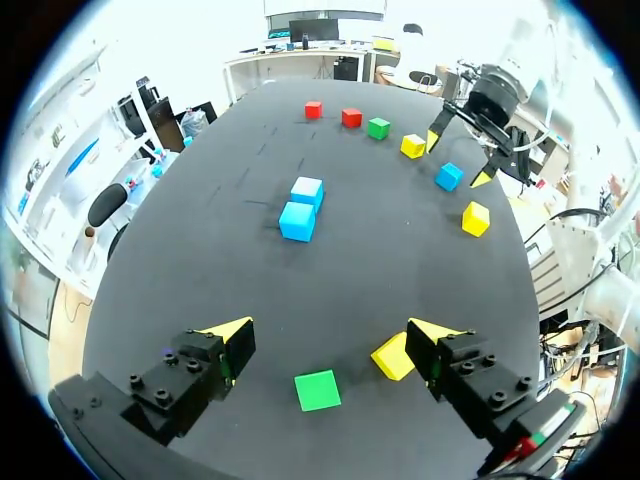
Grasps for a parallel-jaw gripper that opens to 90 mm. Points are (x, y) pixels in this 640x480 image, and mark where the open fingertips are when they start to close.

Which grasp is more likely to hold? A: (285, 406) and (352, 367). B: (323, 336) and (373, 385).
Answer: A

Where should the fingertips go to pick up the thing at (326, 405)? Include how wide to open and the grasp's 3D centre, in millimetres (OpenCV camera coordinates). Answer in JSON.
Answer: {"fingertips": [[289, 392], [348, 381]], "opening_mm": 52, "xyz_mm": [-9, 122, 150]}

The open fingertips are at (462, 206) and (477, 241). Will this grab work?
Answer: Yes

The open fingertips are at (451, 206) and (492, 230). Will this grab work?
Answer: Yes

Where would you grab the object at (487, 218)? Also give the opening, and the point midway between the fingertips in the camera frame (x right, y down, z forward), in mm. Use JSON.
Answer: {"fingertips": [[457, 215], [486, 230]], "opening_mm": 52, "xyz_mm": [198, -30, 242]}

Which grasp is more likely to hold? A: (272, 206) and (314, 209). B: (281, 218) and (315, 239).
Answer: B

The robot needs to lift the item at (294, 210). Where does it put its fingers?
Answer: [[277, 223], [322, 230]]

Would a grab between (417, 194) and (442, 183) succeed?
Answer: No

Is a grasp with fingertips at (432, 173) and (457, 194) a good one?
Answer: Yes

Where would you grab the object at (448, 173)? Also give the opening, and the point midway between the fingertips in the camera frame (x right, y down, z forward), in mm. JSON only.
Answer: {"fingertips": [[431, 173], [460, 192]], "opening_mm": 55, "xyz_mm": [181, -96, 282]}

